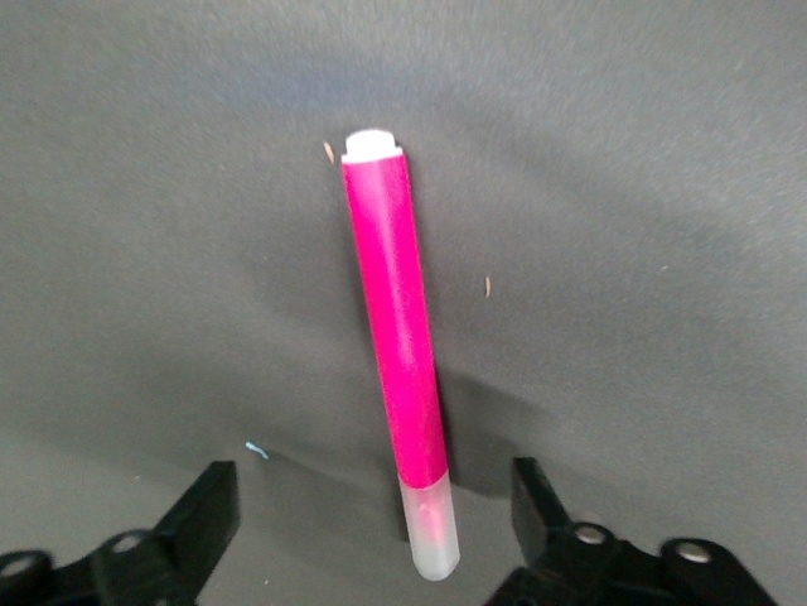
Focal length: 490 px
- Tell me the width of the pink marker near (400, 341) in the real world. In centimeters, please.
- 1.6 cm
